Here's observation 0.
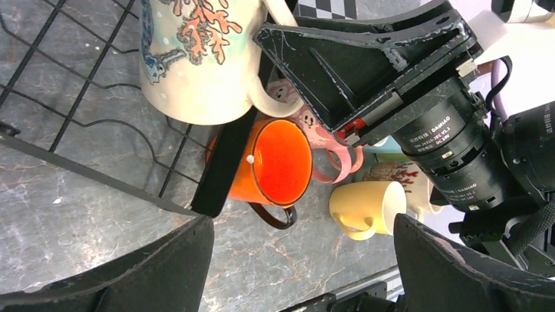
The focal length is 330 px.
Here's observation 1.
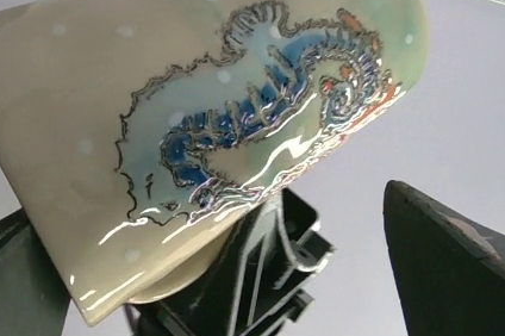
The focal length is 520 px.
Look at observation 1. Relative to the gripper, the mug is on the left.
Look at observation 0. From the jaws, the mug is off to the right as seen in the photo.
